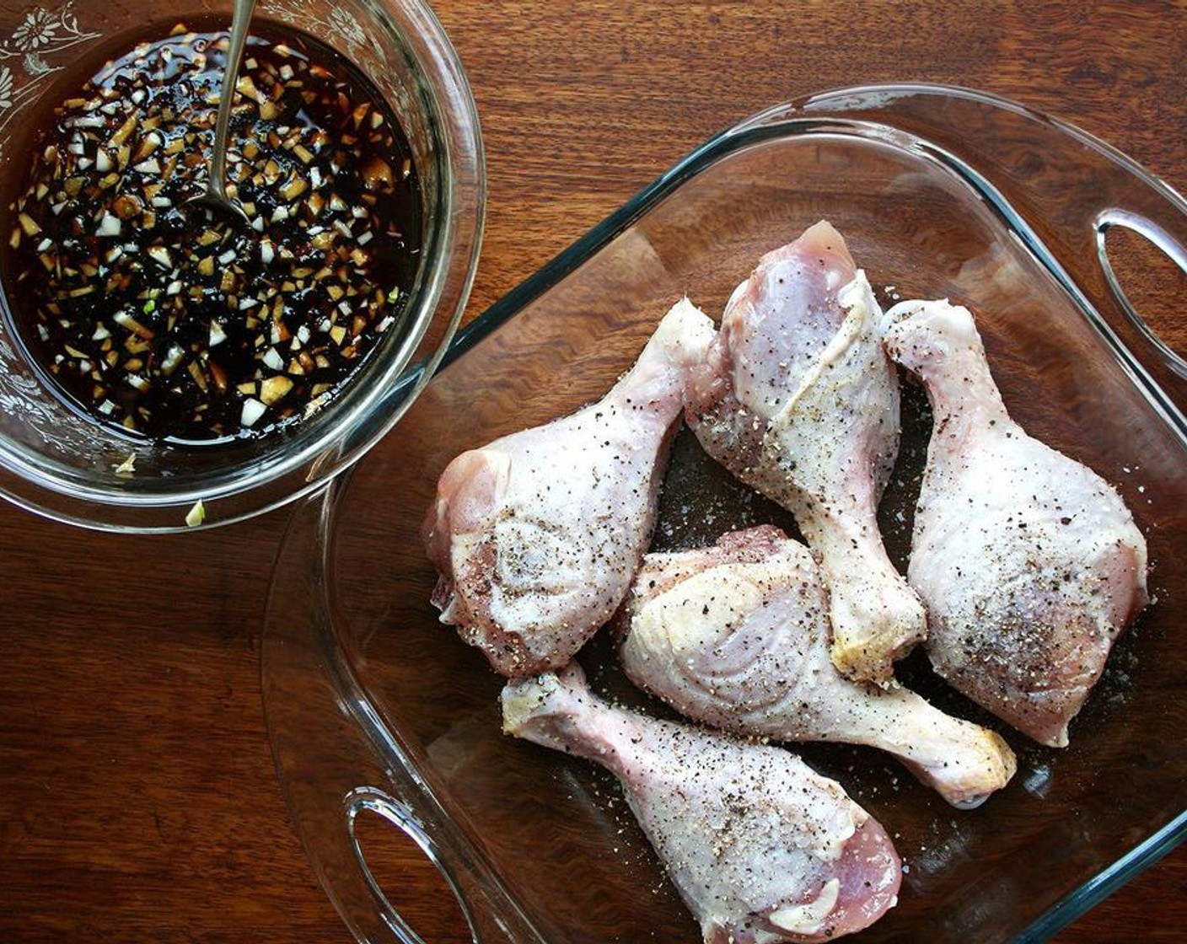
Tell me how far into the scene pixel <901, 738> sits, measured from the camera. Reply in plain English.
Looks like 515 mm.
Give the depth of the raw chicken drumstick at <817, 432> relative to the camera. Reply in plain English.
About 515 mm.
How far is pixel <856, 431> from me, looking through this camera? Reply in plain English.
516 mm.
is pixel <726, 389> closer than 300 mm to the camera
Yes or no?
No.
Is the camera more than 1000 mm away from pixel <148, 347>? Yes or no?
No.
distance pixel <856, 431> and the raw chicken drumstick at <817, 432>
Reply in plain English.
That's roughly 12 mm.
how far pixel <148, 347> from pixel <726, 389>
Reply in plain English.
164 mm or so.
